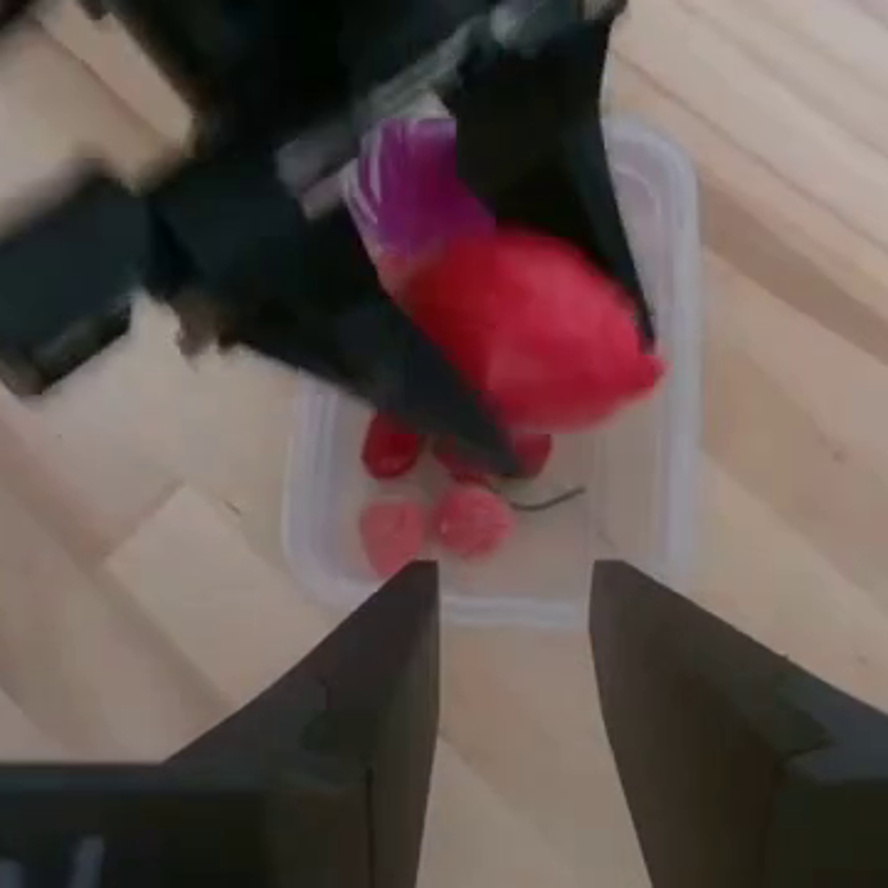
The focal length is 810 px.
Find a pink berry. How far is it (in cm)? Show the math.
Pixel: (393, 526)
Edge pixels: (361, 537), (423, 537)
Span in pixels = 423 - 361 = 62 px
Real span: about 2.2 cm
Depth = focal length * real span / span in pixels = 810 * 2.2 / 62 = 28.7 cm
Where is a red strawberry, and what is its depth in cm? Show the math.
Pixel: (474, 519)
Edge pixels: (444, 499), (500, 544)
Span in pixels = sqrt((500 - 444)^2 + (544 - 499)^2) = 72 px
Real span: about 2.5 cm
Depth = focal length * real span / span in pixels = 810 * 2.5 / 72 = 28.1 cm
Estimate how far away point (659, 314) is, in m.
0.268
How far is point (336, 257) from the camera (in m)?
0.154
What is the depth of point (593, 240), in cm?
19.0
